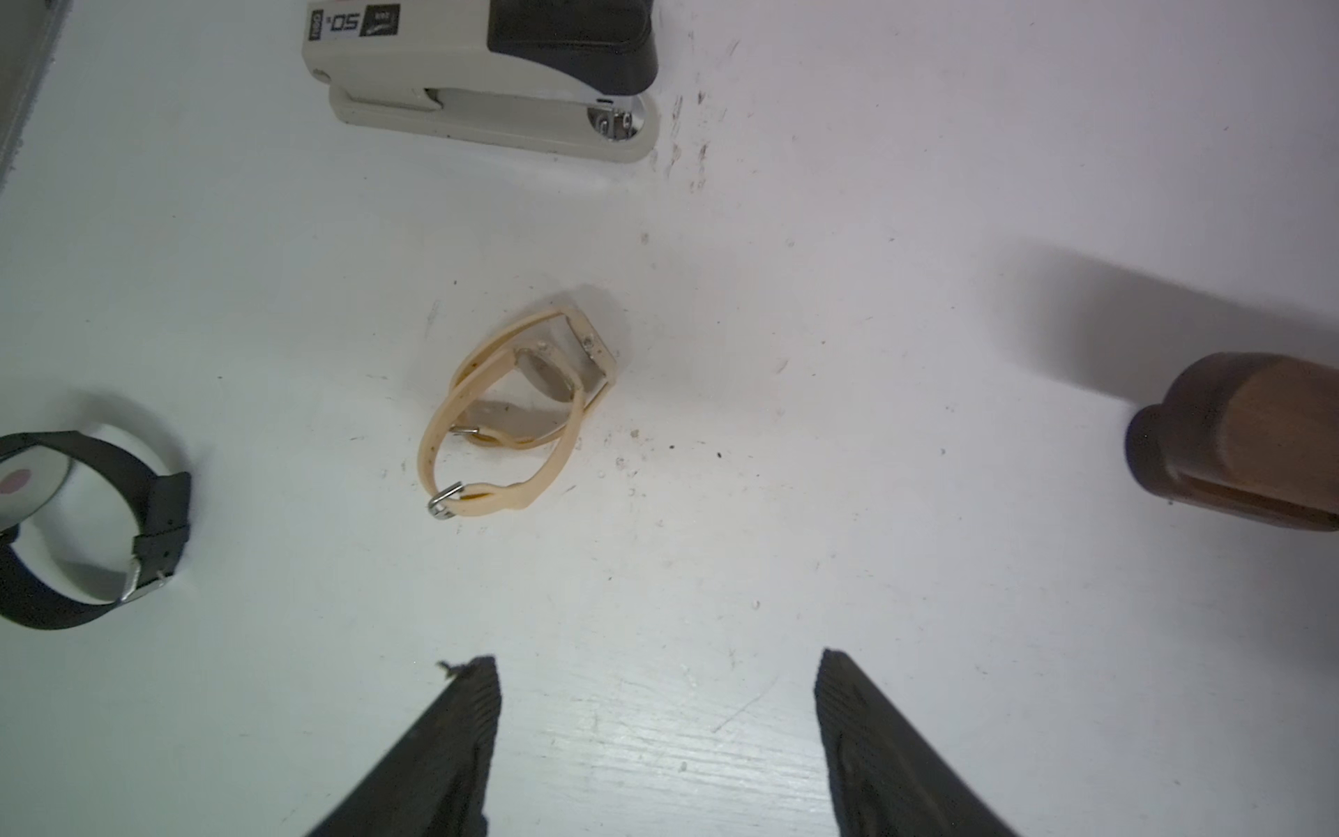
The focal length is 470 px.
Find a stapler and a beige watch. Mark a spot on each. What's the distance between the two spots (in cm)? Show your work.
Stapler: pixel (478, 93), depth ~ 22.0 cm
Beige watch: pixel (508, 413), depth ~ 22.2 cm
Difference across the image ~ 14.1 cm
Depth difference = 22.2 - 22.0 = 0.2 cm
Distance = sqrt(difference across the image**2 + depth difference**2) = sqrt(14.1**2 + 0.2**2) = 14.1 cm
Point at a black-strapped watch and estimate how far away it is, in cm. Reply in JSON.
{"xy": [153, 536], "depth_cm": 18.2}
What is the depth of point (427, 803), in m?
0.067
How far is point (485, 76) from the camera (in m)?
0.197
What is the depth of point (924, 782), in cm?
6.3
